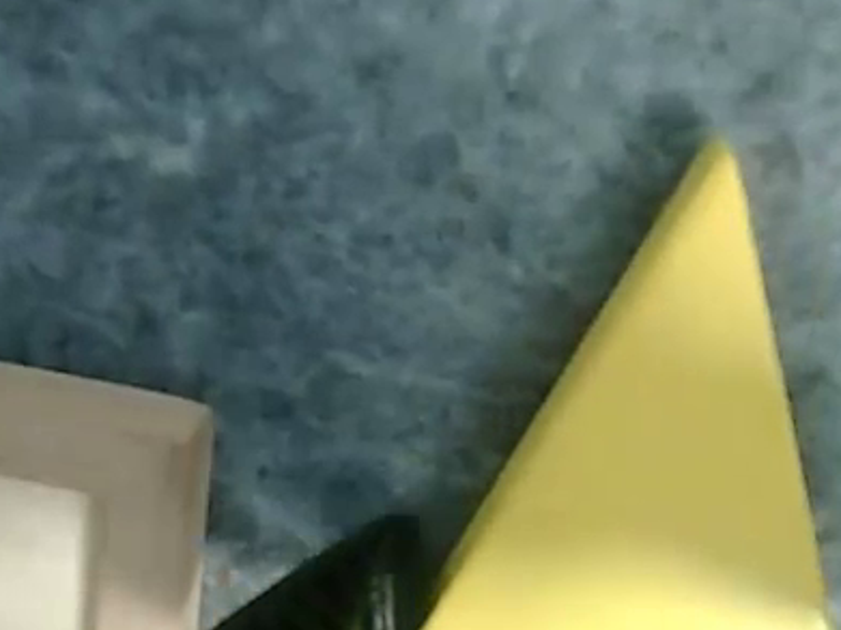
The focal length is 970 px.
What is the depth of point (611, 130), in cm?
9.9
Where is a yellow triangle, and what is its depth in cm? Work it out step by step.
Position in the image: (629, 605)
Opposite edges: (445, 579), (808, 505)
Apparent size = sqrt((808 - 445)^2 + (579 - 505)^2) = 370 px
True size ≈ 4.0 cm
Distance from the camera = focal length * true size / apparent size = 970 * 4.0 / 370 = 10.5 cm
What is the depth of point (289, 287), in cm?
10.6
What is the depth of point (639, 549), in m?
0.105
